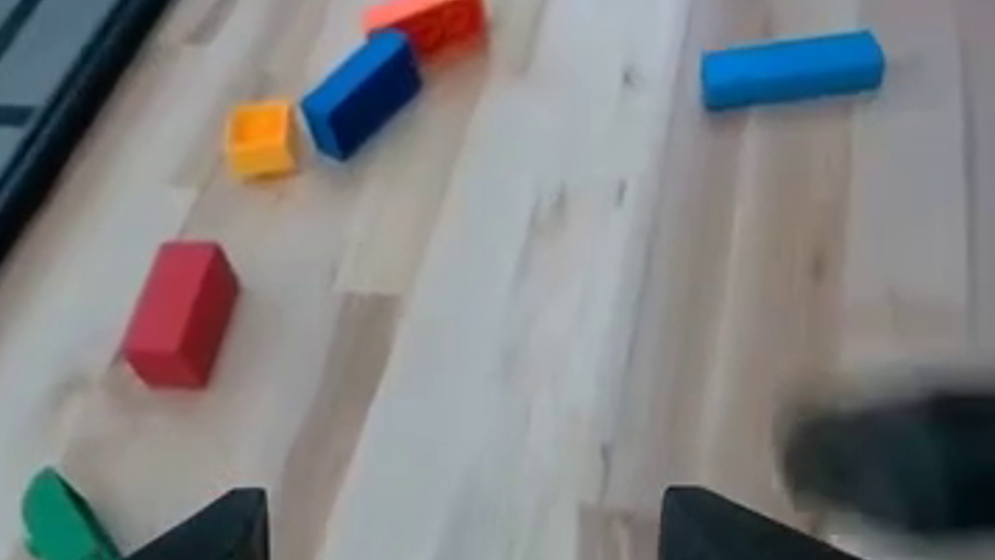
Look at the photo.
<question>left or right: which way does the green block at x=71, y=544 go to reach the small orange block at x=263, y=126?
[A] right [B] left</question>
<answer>A</answer>
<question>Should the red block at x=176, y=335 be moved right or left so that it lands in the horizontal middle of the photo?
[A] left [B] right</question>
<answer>B</answer>
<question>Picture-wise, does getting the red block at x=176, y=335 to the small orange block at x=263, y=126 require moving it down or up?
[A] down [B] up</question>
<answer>B</answer>
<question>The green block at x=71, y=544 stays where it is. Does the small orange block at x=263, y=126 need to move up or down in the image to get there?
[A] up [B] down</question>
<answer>B</answer>
